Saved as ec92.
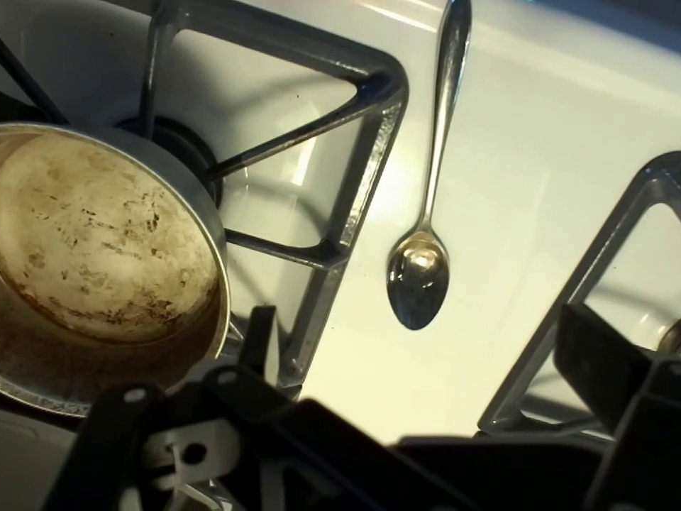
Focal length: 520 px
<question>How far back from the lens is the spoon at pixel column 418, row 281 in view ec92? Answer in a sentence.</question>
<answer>The z-distance from the camera to the spoon at pixel column 418, row 281 in view ec92 is 349 mm.</answer>
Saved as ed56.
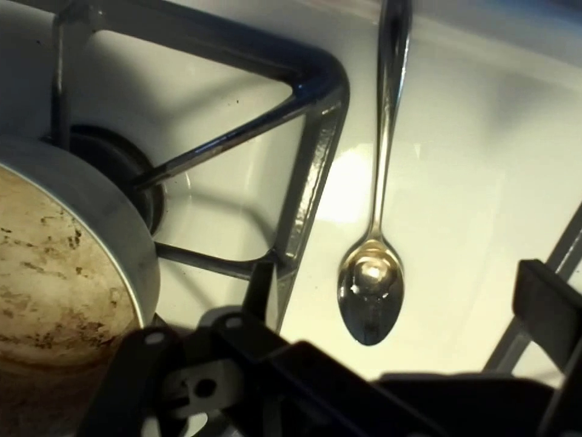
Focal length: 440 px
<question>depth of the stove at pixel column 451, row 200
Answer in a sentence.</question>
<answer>In this image, the depth of the stove at pixel column 451, row 200 is roughly 249 mm.</answer>
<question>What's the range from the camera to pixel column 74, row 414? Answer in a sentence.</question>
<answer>The range from the camera to pixel column 74, row 414 is 249 mm.</answer>
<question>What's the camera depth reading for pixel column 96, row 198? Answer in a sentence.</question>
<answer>The camera's distance to pixel column 96, row 198 comes out to 205 mm.</answer>
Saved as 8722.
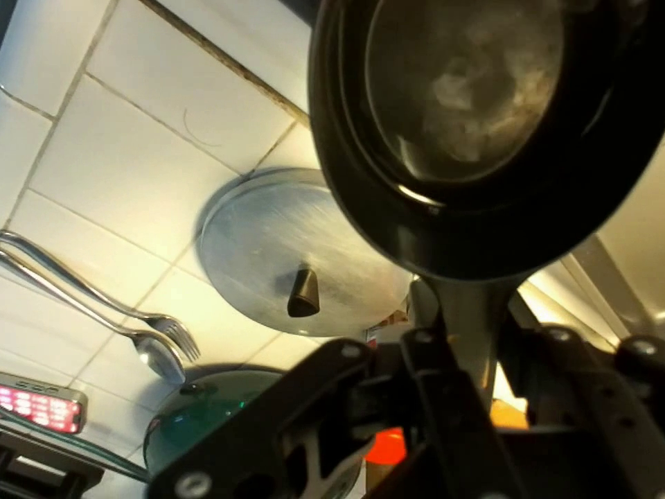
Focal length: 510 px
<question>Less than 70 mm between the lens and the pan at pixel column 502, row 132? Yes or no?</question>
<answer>No</answer>
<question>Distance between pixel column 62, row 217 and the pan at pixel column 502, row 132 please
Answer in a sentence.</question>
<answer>A straight line from pixel column 62, row 217 to the pan at pixel column 502, row 132 would be 341 mm long.</answer>
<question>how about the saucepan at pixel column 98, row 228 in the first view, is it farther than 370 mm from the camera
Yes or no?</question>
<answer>No</answer>
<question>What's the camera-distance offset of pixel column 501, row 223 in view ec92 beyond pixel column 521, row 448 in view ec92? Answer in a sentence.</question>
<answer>Along the optical axis, pixel column 501, row 223 in view ec92 is offset behind pixel column 521, row 448 in view ec92 by 235 mm.</answer>
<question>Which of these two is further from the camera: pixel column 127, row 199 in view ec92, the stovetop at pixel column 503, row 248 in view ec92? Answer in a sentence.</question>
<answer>From the camera's viewpoint, the farther of pixel column 127, row 199 in view ec92 and the stovetop at pixel column 503, row 248 in view ec92 is the stovetop at pixel column 503, row 248 in view ec92.</answer>
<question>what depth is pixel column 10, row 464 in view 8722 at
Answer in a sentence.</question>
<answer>The camera's distance to pixel column 10, row 464 in view 8722 comes out to 644 mm.</answer>
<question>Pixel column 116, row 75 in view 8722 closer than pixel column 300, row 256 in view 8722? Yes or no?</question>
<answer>Yes</answer>
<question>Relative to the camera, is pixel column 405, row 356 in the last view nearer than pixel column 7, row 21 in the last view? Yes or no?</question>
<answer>Yes</answer>
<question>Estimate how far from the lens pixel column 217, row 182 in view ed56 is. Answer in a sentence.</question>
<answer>The depth of pixel column 217, row 182 in view ed56 is 289 mm.</answer>
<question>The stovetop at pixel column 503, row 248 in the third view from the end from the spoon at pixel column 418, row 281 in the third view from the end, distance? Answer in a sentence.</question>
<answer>Going straight from the stovetop at pixel column 503, row 248 in the third view from the end to the spoon at pixel column 418, row 281 in the third view from the end covers 58 mm.</answer>
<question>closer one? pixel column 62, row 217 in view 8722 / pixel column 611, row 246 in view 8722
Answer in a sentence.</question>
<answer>Between pixel column 62, row 217 in view 8722 and pixel column 611, row 246 in view 8722, the one more in the foreground is pixel column 611, row 246 in view 8722.</answer>
